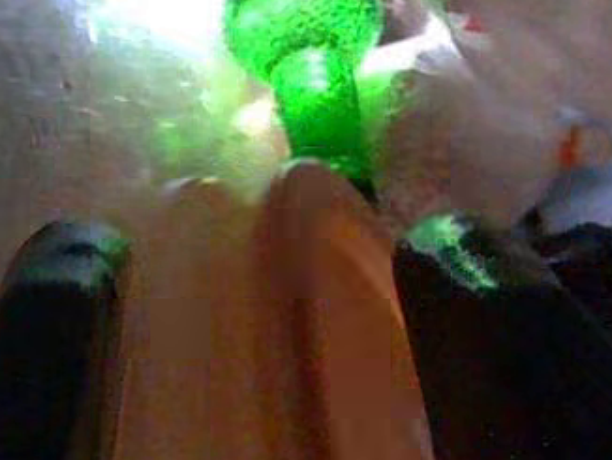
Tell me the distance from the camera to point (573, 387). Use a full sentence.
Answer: In camera coordinates, point (573, 387) has a depth of 2.7 in.
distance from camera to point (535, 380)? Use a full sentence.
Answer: Point (535, 380) lies at roughly 2.8 in from the camera.
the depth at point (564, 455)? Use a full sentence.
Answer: The distance from the camera to point (564, 455) is 2.6 in.
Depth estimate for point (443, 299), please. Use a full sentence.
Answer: Point (443, 299) has a depth from the camera of 3.4 in.
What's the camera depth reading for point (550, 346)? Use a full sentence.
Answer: The camera's distance to point (550, 346) comes out to 2.8 in.
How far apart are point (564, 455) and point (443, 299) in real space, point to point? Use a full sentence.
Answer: A straight line from point (564, 455) to point (443, 299) would be 1.0 in long.
